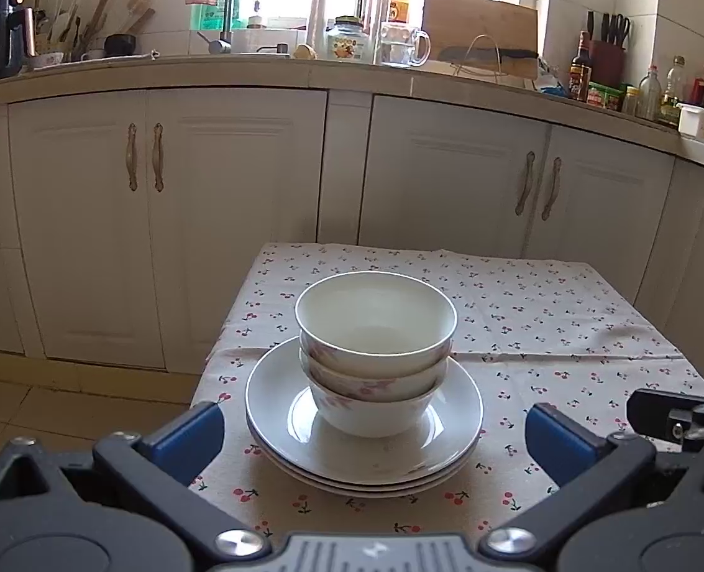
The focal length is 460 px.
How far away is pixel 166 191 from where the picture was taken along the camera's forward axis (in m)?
0.893

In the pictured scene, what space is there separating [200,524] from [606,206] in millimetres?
1096

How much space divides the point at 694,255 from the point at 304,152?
894 mm

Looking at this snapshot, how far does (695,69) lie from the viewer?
98.3 cm

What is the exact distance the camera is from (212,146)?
861mm

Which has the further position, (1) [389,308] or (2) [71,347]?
(2) [71,347]

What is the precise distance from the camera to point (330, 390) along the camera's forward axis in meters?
0.293

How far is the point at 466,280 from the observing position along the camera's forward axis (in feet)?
2.119

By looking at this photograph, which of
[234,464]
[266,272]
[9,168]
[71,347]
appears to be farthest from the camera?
[71,347]

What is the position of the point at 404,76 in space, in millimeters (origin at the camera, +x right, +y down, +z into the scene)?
(91, -381, 779)

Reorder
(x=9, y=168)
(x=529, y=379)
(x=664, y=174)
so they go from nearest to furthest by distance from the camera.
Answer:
1. (x=529, y=379)
2. (x=9, y=168)
3. (x=664, y=174)

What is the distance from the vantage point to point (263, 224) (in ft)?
3.079

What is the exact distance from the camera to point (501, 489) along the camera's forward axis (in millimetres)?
307

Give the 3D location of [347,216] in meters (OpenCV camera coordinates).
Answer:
(-0.011, -0.143, 0.941)

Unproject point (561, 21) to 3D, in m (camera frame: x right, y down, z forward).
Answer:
(0.645, -0.840, 1.176)

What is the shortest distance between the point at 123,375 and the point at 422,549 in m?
1.208

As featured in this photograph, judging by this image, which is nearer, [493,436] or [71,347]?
[493,436]

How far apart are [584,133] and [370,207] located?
19.47 inches

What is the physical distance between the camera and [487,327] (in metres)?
0.524

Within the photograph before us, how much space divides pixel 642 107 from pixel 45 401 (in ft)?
6.097

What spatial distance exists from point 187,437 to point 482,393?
13.89 inches

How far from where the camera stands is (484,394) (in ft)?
1.347

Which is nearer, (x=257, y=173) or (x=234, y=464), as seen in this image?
(x=234, y=464)
